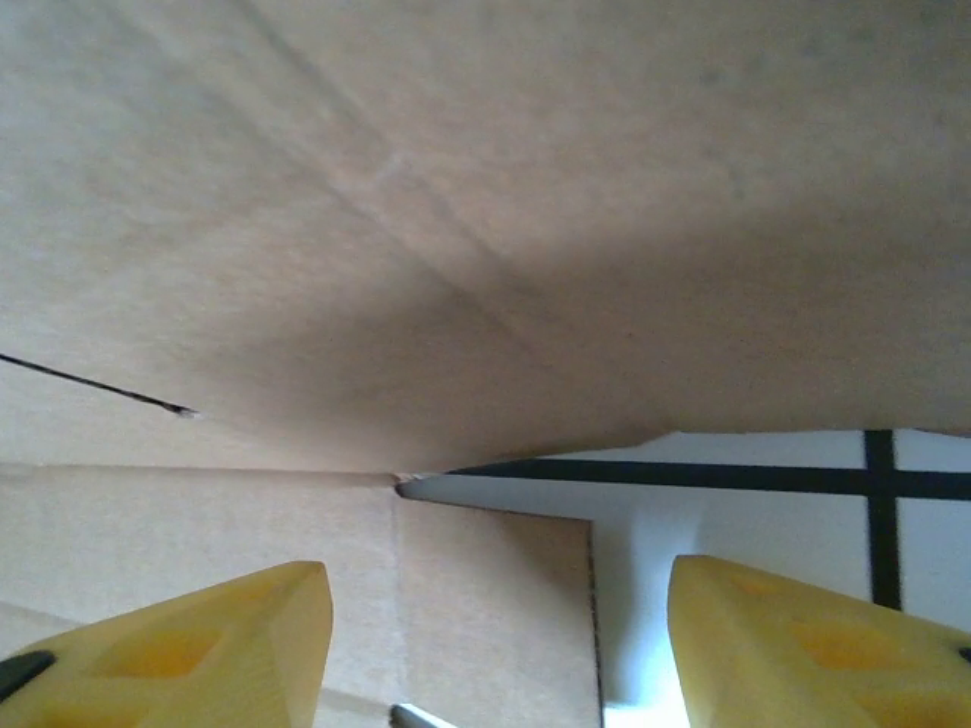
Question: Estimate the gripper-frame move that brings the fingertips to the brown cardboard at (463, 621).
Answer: left by 7 millimeters / down by 30 millimeters / forward by 20 millimeters

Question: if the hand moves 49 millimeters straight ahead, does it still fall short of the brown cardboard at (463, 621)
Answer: no

